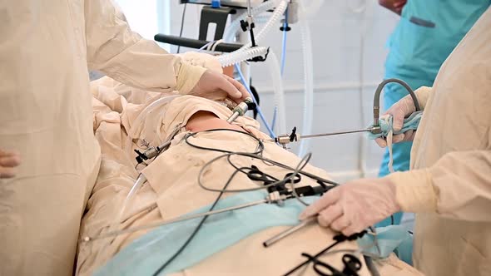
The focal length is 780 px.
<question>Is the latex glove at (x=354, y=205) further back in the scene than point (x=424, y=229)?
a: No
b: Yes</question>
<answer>a</answer>
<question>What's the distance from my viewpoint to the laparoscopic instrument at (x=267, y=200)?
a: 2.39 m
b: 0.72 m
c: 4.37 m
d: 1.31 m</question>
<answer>d</answer>
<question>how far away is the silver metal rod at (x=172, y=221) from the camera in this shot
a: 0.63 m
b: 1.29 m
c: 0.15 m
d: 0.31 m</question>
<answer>b</answer>
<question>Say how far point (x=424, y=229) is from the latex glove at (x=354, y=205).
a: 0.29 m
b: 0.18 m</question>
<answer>a</answer>
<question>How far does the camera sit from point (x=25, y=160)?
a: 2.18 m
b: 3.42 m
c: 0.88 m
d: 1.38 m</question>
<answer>d</answer>
